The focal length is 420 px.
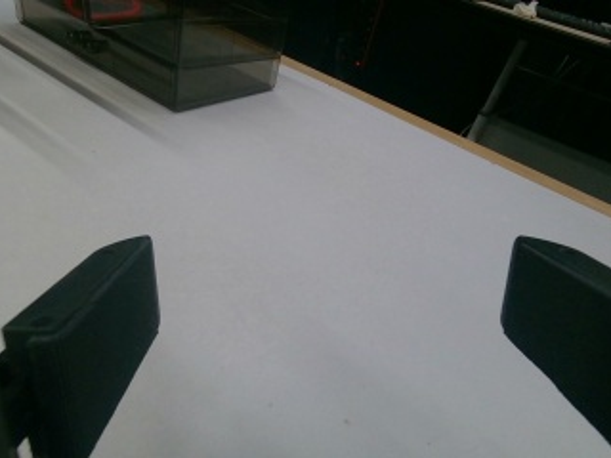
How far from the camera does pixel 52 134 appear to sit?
264mm

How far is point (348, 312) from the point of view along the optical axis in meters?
0.205

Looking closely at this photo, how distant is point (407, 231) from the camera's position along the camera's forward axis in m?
0.279

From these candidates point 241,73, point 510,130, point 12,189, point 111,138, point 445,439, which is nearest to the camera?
point 445,439

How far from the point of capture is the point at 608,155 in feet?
4.883

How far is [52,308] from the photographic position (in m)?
0.064

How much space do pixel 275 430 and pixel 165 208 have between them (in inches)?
5.38

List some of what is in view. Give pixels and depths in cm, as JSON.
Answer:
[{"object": "box", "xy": [167, 44], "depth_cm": 30.8}]

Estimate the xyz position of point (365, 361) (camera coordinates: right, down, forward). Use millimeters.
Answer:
(26, 59, 184)

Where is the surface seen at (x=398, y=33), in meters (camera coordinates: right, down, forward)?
(0.407, -0.864, 1.835)

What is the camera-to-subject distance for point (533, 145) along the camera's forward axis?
5.130 ft

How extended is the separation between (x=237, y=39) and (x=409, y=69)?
1668mm

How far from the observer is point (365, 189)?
12.21 inches

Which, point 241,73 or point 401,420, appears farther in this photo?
point 241,73

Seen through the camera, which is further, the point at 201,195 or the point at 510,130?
the point at 510,130

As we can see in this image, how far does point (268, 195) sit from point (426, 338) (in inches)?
5.13

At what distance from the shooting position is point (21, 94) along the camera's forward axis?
29.6cm

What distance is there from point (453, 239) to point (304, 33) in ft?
4.763
